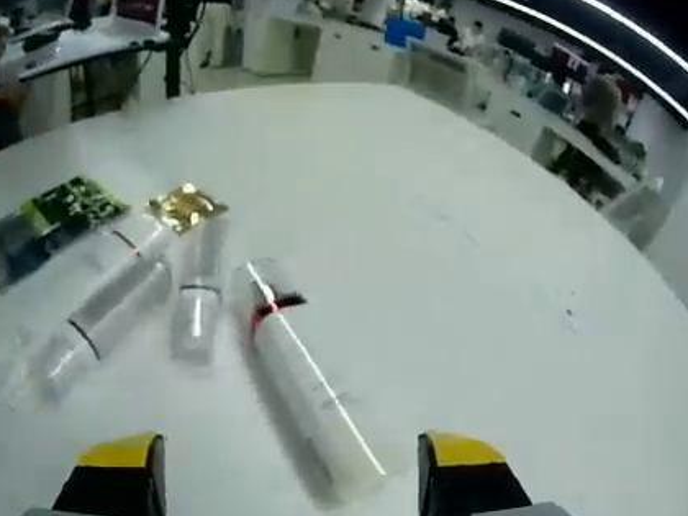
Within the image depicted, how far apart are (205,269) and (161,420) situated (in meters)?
0.110

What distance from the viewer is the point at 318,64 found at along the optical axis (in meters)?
2.642

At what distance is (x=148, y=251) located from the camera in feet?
0.783

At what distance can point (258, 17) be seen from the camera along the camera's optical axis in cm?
275.4

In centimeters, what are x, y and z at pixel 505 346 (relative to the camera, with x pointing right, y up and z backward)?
(15.6, -8.0, -30.0)

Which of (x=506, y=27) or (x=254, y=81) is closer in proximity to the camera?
(x=254, y=81)

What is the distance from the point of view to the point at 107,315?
186 millimetres

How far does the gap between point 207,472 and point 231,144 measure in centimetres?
41.3

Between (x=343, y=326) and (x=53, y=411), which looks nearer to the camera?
(x=53, y=411)

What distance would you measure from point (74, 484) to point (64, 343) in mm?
153

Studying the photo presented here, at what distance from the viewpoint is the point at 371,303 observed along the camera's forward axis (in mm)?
293

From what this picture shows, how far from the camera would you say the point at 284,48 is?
302.2 centimetres

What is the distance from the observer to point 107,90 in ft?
4.273

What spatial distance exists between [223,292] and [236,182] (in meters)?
0.167

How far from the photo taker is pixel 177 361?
8.12 inches

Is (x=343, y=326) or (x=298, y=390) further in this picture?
(x=343, y=326)

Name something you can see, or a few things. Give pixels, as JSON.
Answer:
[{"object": "red band", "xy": [266, 312]}]

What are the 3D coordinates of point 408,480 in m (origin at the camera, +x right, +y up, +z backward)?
(0.047, -0.141, -0.188)
